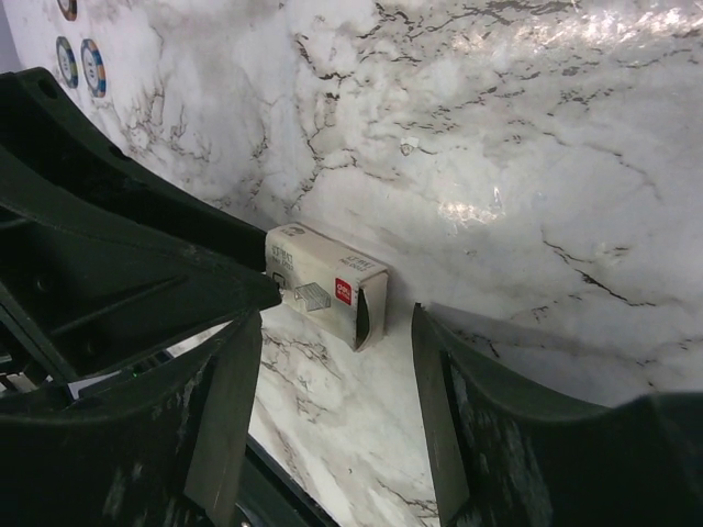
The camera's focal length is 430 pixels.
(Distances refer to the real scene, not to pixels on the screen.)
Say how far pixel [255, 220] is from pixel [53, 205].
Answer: 0.092m
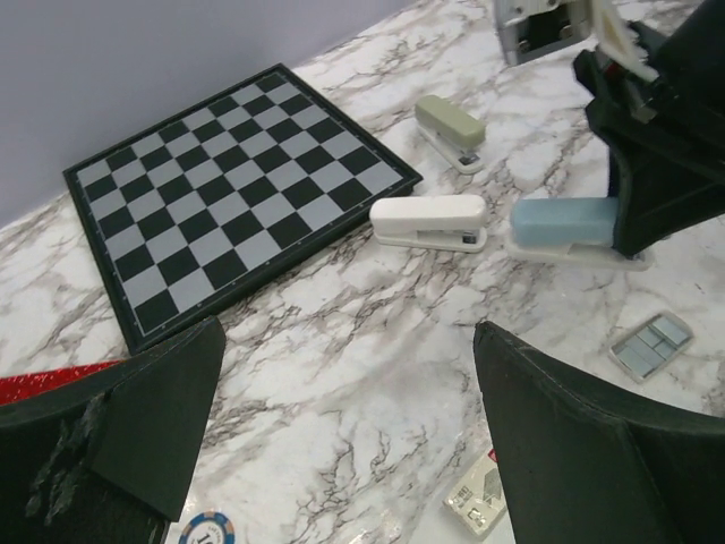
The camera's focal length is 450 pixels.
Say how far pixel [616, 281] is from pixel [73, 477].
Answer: 0.398m
